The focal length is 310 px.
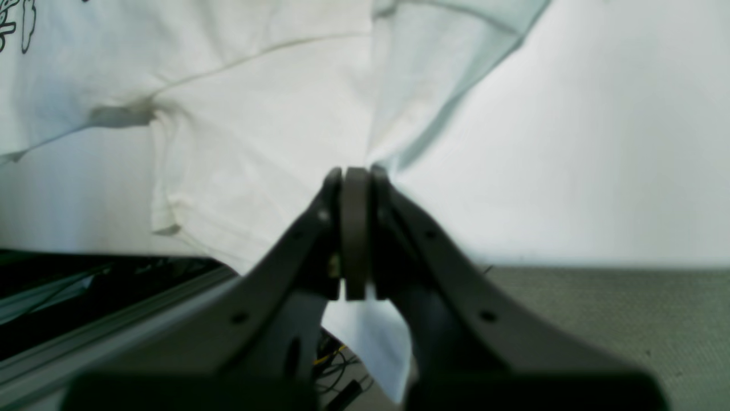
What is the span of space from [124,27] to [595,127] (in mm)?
250

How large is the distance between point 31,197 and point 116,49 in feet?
0.587

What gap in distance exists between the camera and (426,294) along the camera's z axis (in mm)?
73

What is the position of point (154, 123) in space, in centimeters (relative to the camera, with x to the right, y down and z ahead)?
(-12.8, -5.0, 18.9)

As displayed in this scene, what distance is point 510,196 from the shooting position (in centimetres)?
11.8

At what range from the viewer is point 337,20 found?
0.135m

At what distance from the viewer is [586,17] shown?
0.100 metres

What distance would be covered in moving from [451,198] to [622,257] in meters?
0.061

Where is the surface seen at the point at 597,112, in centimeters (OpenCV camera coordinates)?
(7.7, -3.1, 10.3)

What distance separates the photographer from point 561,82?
106 millimetres

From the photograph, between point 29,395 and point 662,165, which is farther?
point 29,395

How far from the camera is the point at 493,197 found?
4.77 inches

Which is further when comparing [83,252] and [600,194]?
[83,252]

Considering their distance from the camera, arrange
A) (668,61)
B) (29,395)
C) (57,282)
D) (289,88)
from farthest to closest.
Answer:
(57,282) > (29,395) > (289,88) > (668,61)

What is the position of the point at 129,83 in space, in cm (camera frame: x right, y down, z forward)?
(-14.3, -7.4, 18.8)

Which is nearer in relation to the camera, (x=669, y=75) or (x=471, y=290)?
(x=471, y=290)

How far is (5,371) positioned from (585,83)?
39.0 centimetres

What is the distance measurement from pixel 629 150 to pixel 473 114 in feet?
0.169

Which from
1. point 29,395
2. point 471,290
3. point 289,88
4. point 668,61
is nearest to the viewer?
point 471,290

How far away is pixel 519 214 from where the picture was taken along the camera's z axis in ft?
0.387

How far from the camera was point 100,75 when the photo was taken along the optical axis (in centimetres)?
19.8

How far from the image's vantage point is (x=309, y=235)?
85 millimetres

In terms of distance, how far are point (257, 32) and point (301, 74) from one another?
3.7cm
